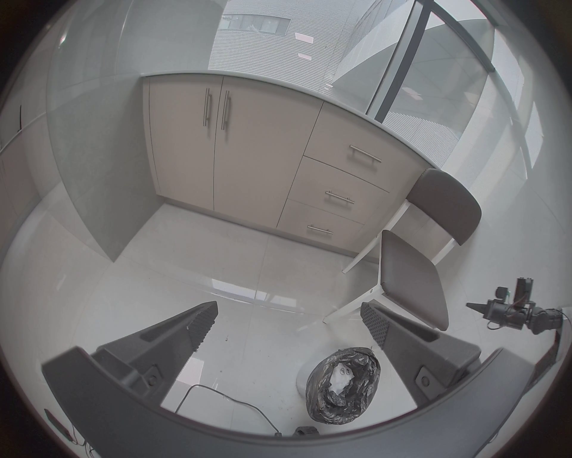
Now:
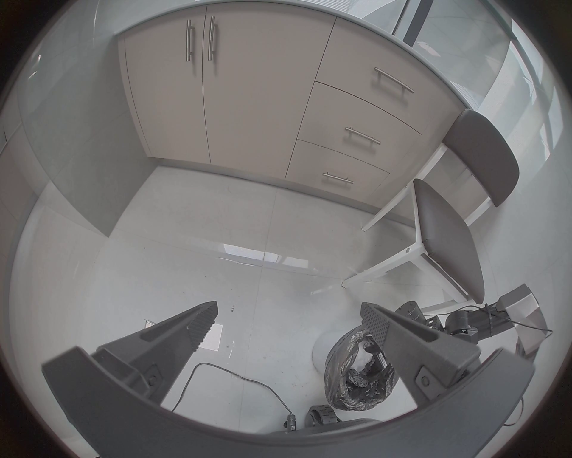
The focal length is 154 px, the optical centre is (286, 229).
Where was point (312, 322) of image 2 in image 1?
[297, 353]
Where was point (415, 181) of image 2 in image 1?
[383, 231]
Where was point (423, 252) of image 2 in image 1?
[382, 292]
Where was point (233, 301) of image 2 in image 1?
[227, 332]
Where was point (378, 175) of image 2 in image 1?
[354, 227]
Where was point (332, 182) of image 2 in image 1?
[315, 233]
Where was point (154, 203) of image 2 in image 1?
[159, 238]
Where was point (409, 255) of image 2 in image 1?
[373, 295]
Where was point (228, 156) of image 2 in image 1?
[230, 206]
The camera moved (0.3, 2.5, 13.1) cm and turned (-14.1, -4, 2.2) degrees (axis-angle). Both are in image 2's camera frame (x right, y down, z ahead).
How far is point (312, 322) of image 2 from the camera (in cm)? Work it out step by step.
Same point in image 1: (297, 353)
Lens distortion: too large to triangulate
Depth ~ 53.7 cm
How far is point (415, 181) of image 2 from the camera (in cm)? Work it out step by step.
Same point in image 1: (383, 231)
Lens distortion: too large to triangulate
Depth ~ 46.0 cm
